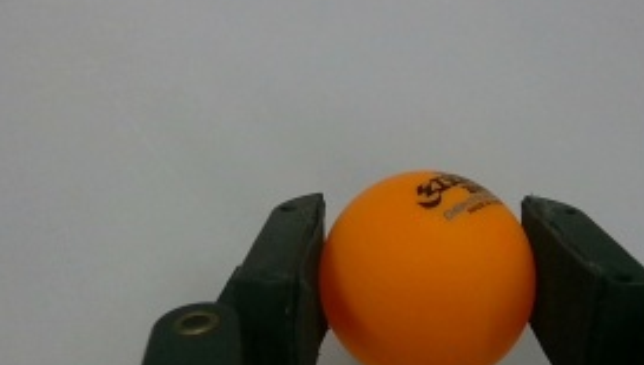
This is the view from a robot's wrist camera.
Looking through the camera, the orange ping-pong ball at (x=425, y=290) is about 6.2cm away.
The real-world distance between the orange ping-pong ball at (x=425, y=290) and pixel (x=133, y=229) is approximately 11.3cm.
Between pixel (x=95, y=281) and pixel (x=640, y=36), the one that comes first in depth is pixel (x=95, y=281).
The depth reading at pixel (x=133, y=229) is 15.3cm.
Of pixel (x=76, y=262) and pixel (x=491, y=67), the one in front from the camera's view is pixel (x=76, y=262).
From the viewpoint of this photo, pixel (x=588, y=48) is 19.0cm away.
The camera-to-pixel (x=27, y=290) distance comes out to 14.4cm.
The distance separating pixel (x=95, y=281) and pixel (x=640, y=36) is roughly 21.2cm.
